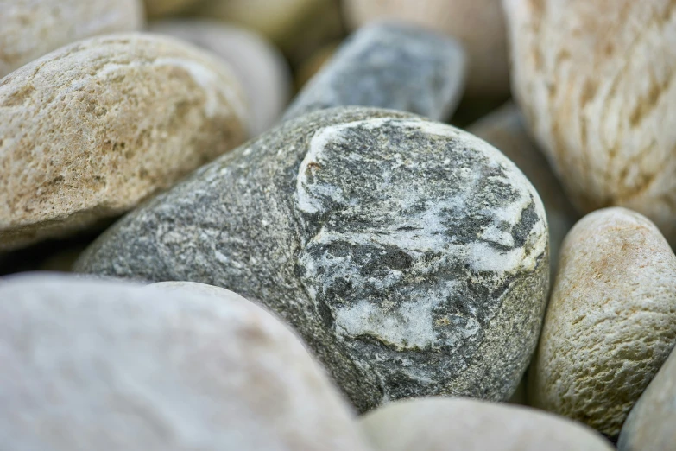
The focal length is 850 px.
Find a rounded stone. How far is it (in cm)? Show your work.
Pixel: (363, 249)
Opposite edges: (135, 211), (546, 290)
Span in pixels = √((546 - 135)² + (290 - 211)²) = 419 px
True span ≈ 7.5 cm
Distance from the camera = focal length × true span / span in pixels = 850 × 7.5 / 419 = 15.2 cm
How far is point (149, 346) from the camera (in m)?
0.124
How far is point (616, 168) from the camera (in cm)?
18.4
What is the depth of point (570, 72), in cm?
18.8
